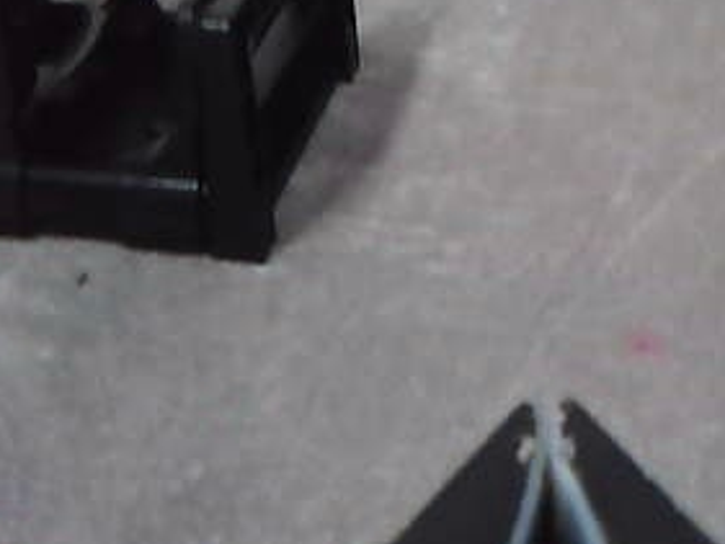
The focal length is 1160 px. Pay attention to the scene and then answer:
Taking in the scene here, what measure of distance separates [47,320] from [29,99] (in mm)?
66

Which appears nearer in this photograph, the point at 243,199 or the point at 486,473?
the point at 486,473

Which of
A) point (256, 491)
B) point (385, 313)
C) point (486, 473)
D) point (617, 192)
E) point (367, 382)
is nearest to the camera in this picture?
point (486, 473)

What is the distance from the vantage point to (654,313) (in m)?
0.315

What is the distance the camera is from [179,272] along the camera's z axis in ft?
1.133

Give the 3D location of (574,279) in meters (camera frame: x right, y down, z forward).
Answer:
(0.060, 0.002, 0.329)

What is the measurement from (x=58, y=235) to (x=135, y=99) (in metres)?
0.066

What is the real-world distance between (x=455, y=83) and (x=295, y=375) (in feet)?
0.500

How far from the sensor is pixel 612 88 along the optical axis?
407 mm

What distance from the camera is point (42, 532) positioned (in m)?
0.277

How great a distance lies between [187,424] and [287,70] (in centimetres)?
12.1

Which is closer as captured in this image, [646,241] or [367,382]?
[367,382]

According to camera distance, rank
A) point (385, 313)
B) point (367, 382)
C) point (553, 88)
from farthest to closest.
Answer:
1. point (553, 88)
2. point (385, 313)
3. point (367, 382)

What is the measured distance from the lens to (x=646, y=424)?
0.285 m

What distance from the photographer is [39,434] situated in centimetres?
30.0

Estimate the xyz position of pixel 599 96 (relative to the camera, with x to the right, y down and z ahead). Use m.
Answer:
(0.084, -0.063, 0.405)

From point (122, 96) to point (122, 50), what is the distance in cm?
2.1

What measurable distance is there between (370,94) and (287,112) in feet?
0.184

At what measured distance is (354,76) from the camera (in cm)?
42.7

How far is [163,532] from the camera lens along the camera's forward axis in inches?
10.78

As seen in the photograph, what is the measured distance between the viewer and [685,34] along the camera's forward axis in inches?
17.10

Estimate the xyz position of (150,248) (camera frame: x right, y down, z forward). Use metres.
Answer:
(-0.061, -0.007, 0.354)

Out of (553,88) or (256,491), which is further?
(553,88)
